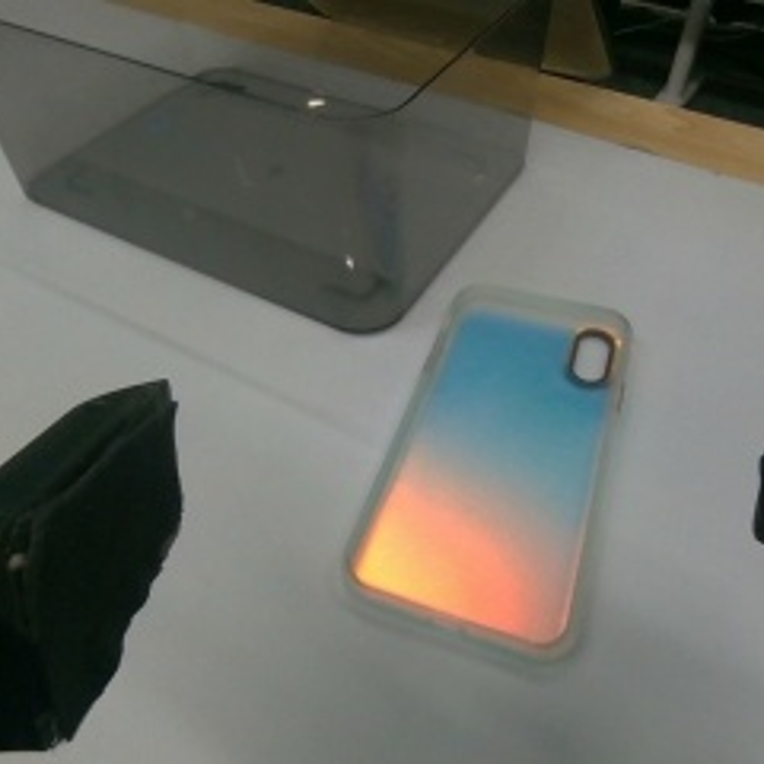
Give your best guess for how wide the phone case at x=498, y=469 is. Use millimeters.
Approximately 74 millimeters

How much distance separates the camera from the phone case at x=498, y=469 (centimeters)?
Approximately 24.8 centimeters

